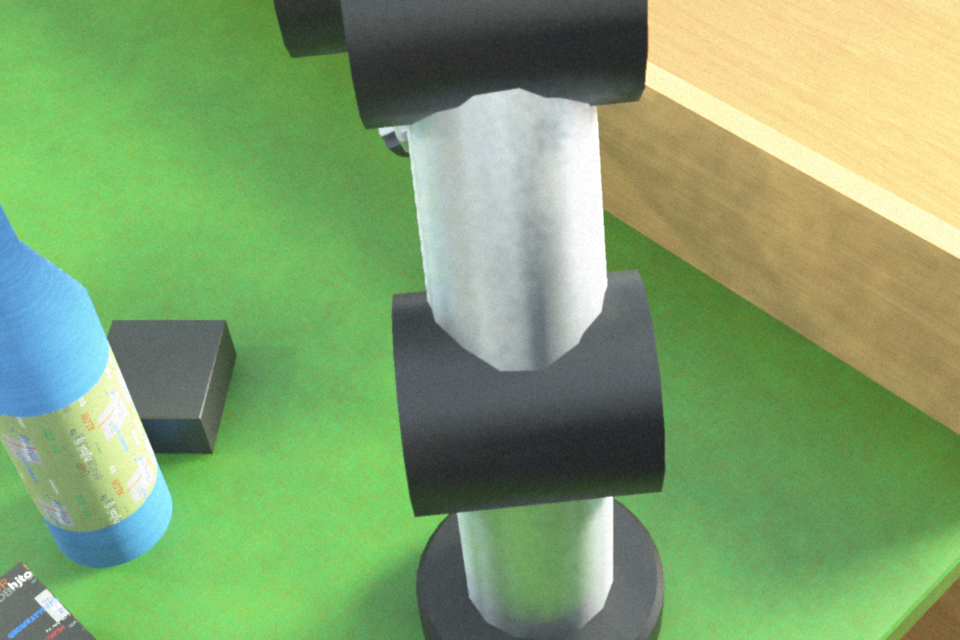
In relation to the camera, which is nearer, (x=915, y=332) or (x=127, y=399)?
(x=127, y=399)

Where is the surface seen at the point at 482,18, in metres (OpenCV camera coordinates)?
(0.001, -0.117, 0.524)

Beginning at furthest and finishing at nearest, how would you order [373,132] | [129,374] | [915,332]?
[373,132] → [129,374] → [915,332]

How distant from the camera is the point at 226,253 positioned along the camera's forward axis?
1.032 meters

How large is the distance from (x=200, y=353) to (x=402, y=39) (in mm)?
434

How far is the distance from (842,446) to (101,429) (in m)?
0.459

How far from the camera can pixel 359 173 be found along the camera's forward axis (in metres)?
1.084

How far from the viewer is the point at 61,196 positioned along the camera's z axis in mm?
1091

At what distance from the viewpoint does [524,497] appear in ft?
2.078

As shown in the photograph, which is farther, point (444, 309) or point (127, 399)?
point (127, 399)

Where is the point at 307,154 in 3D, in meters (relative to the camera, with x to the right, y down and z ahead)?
(-0.141, -0.135, 1.105)

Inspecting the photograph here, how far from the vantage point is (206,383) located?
2.925 ft

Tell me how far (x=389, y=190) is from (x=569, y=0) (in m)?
0.556

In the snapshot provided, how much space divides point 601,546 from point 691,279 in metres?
0.316

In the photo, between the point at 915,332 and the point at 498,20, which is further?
the point at 915,332

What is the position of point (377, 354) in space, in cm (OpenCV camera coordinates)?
(-7.2, 2.4, 95.0)

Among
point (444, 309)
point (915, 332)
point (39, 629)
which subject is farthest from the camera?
point (915, 332)

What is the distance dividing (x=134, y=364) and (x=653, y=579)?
0.377 metres

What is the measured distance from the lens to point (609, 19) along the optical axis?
1.731ft

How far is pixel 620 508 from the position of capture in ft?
2.642

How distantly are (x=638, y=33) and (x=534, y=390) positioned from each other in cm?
16.6

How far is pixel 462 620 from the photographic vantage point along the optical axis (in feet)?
2.498

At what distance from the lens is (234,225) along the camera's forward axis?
1.053 m
